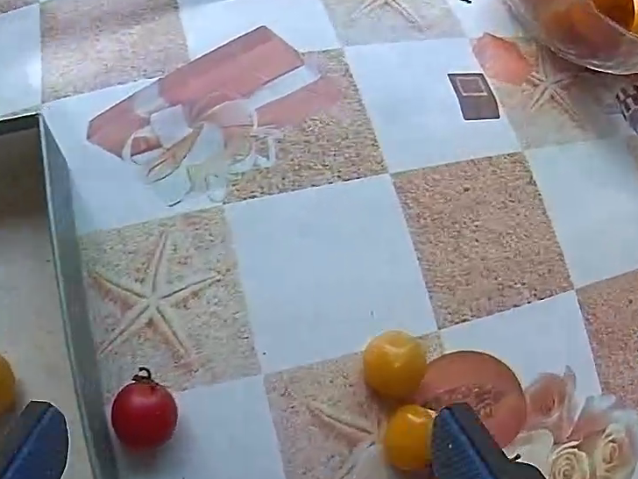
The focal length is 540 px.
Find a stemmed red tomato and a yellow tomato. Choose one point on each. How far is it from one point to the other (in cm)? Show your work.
Stemmed red tomato: at (145, 415), depth ≈ 16.0 cm
Yellow tomato: at (407, 437), depth ≈ 16.1 cm
Gap in the image plane ≈ 8.3 cm
Depth gap = 16.1 − 16.0 = 0.1 cm
Total distance = √(gap in the image plane² + depth gap²) = √(8.3² + 0.1²) = 8.3 cm
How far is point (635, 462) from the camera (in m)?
0.171
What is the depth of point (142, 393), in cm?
16.3
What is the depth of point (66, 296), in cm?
15.5
